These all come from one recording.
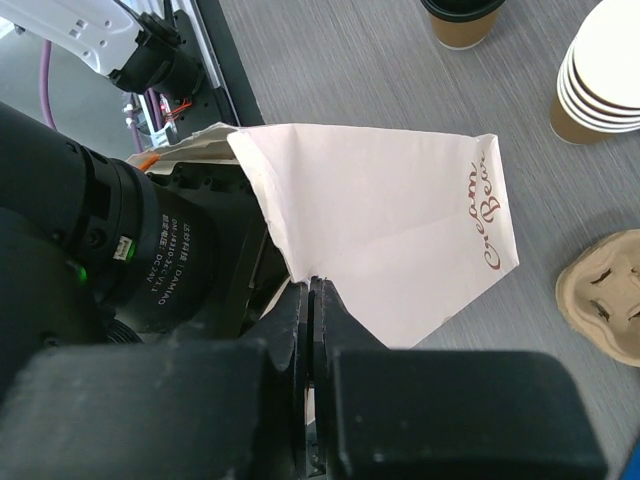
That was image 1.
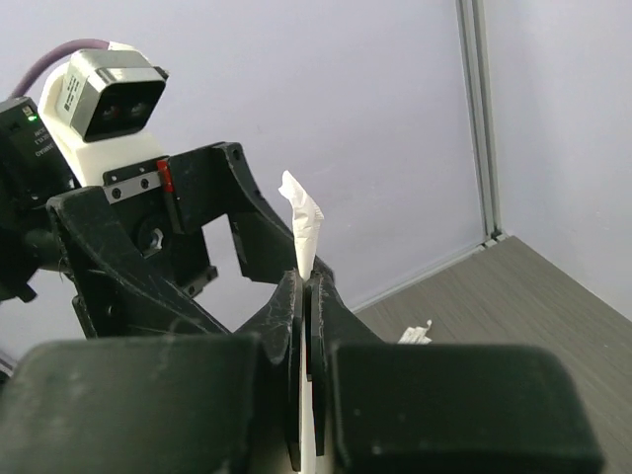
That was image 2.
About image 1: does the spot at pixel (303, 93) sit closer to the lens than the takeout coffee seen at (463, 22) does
No.

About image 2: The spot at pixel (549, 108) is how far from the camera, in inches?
About 22.6 inches.

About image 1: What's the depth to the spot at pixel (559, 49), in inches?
About 16.1 inches.

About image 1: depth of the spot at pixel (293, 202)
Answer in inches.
About 5.5 inches.

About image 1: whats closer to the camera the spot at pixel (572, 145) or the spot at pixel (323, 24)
The spot at pixel (572, 145).

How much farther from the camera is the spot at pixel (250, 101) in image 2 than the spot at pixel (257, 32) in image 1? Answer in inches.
3.6 inches.

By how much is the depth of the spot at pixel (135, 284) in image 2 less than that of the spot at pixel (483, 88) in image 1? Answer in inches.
10.1 inches.

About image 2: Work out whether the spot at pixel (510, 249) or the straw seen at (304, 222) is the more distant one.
The spot at pixel (510, 249).

